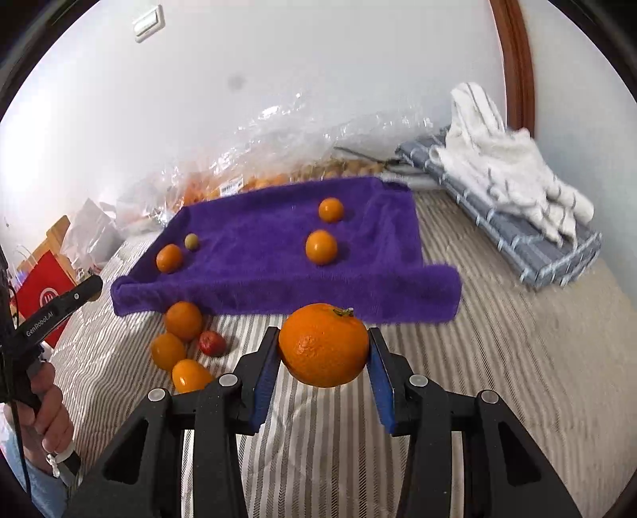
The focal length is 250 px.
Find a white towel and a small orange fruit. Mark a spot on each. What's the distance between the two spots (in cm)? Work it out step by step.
White towel: at (498, 162), depth ~ 21.2 cm
Small orange fruit: at (321, 249), depth ~ 23.3 cm
Difference across the image ~ 23.2 cm
Depth difference = 23.3 - 21.2 = 2.1 cm
Total distance = sqrt(difference across the image**2 + depth difference**2) = sqrt(23.2**2 + 2.1**2) = 23.3 cm
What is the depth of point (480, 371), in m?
0.14
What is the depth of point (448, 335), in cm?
16.8
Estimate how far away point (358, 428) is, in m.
0.13
